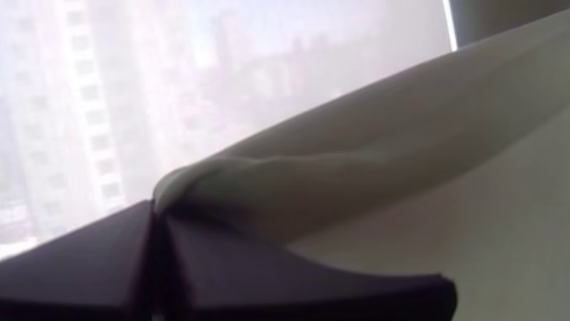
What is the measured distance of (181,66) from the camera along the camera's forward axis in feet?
2.497

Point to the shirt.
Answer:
(561, 180)

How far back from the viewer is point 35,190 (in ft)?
2.114

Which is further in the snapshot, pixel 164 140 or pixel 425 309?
pixel 164 140

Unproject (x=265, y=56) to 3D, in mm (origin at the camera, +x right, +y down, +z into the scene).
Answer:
(-36, -208, 857)

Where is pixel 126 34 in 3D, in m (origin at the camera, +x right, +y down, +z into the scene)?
(-0.273, -0.222, 0.696)

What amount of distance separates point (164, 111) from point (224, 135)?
13.0cm

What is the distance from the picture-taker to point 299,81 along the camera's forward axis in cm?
91.0

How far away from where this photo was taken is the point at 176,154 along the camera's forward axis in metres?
0.778

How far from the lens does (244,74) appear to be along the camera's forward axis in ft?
2.736

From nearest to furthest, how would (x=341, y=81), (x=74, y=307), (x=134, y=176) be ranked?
(x=74, y=307) → (x=134, y=176) → (x=341, y=81)

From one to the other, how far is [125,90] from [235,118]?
0.224m

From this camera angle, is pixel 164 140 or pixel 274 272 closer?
pixel 274 272

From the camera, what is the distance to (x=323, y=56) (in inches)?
36.95

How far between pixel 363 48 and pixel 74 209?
73.2cm

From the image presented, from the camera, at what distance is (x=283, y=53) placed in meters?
0.879

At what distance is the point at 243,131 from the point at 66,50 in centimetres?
37.2

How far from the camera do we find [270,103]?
0.875 m
